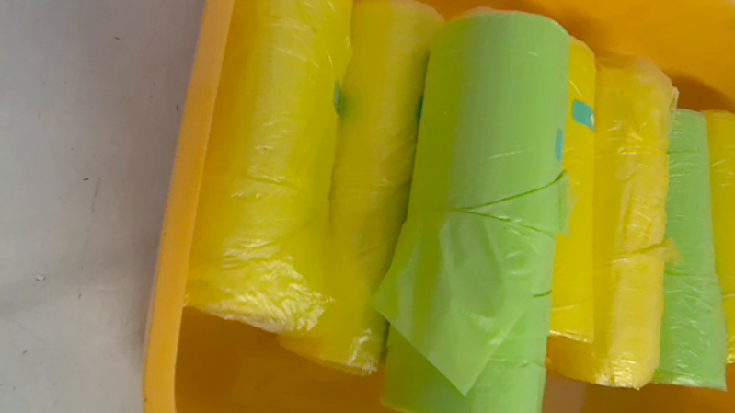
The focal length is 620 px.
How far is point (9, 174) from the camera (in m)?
0.209
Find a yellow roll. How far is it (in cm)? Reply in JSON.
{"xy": [260, 239], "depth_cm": 19.1}
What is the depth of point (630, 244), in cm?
28.3
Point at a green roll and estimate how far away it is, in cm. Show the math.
Location: (695, 343)
Opposite edges: (688, 386), (706, 125)
Span in pixels = sqrt((706 - 688)**2 + (386 - 125)**2) = 262 px
True span ~ 12.5 cm
Distance = focal length * true span / span in pixels = 620 * 12.5 / 262 = 29.6 cm
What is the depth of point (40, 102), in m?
0.216
